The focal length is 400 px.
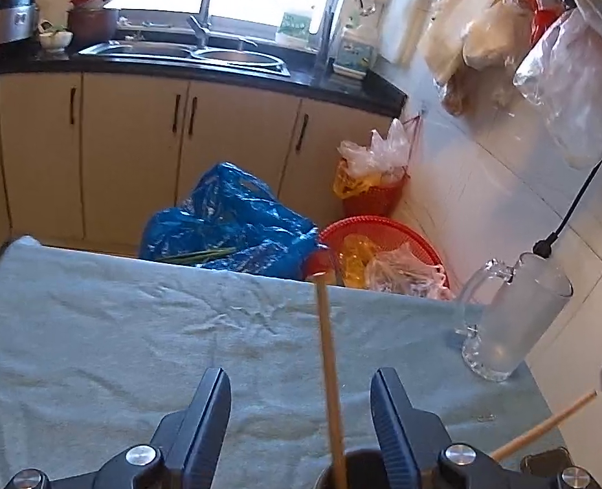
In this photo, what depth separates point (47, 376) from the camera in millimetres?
294

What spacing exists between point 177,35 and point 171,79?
54.3cm

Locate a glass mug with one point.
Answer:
(512, 324)

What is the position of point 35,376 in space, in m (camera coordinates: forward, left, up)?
(0.289, 0.243, -0.115)

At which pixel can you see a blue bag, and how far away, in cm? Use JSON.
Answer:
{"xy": [228, 220], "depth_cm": 79.8}

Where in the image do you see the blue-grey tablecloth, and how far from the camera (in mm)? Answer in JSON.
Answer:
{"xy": [98, 363], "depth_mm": 325}

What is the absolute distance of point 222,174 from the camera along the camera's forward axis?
0.83 meters

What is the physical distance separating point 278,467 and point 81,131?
4.184 ft

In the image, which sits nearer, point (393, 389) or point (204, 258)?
point (393, 389)

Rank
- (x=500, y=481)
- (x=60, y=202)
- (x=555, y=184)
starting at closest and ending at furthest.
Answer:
(x=500, y=481)
(x=555, y=184)
(x=60, y=202)

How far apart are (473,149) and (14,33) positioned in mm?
1487

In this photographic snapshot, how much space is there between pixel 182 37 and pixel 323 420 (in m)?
1.66

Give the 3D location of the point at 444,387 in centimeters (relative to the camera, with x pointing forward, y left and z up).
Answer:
(41.1, -16.4, -16.0)

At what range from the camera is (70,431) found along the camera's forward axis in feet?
0.86

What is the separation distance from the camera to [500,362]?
0.43 metres

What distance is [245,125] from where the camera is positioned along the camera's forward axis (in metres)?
1.26

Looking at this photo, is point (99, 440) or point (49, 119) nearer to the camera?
point (99, 440)

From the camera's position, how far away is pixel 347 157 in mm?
1166

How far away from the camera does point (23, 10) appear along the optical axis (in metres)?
0.96

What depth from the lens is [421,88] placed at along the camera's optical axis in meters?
1.15
